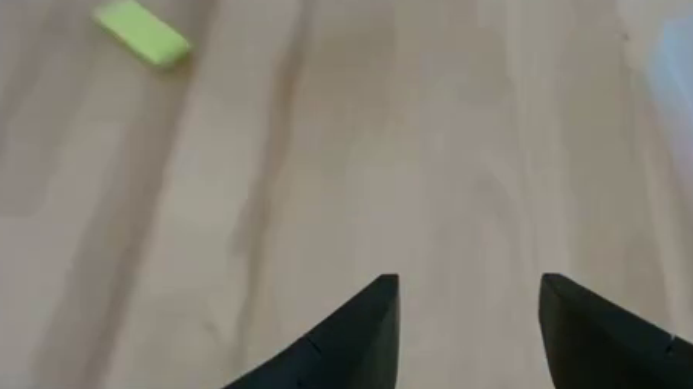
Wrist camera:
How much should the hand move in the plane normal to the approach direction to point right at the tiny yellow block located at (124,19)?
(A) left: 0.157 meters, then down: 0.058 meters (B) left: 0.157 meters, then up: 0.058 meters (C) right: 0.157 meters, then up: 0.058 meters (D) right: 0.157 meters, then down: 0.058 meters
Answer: (B)
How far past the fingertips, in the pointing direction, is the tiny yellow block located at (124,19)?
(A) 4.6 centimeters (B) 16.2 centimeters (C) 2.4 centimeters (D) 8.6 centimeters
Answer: (B)
